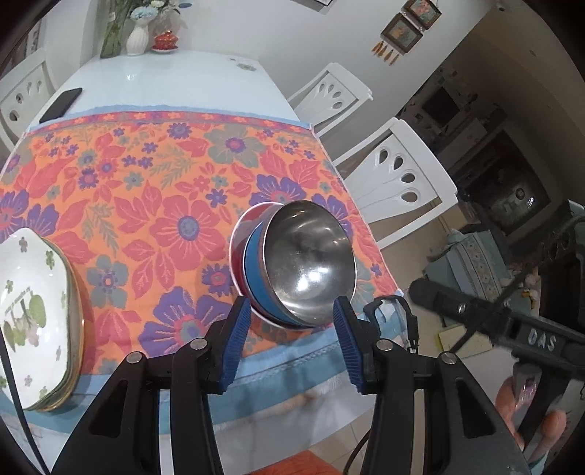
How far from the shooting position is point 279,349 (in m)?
0.247

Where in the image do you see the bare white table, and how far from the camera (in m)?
(164, 80), 0.435 m

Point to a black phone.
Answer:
(60, 106)

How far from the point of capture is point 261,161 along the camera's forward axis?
0.399m

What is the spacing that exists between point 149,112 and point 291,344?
0.501 meters

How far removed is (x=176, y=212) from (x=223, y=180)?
0.325ft

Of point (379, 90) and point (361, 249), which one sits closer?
point (361, 249)

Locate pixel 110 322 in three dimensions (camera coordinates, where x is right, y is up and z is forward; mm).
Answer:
(-191, -84, 171)

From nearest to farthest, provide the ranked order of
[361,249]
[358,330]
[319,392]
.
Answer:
[358,330] < [319,392] < [361,249]

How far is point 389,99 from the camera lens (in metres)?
1.204

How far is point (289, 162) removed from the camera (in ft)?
1.426

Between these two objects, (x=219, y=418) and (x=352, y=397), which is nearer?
(x=219, y=418)

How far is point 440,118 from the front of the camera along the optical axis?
3137 millimetres

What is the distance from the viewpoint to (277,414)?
0.209m

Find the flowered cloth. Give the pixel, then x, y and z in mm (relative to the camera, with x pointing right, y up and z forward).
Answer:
[153,204], at (-186, 54, 263)

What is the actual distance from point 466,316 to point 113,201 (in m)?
0.385

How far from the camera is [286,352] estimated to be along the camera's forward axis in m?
0.249

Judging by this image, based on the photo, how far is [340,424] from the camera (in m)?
0.230

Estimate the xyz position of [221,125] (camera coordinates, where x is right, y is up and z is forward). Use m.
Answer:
(-0.143, 0.247, 0.404)

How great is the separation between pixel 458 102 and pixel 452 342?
4.280 m
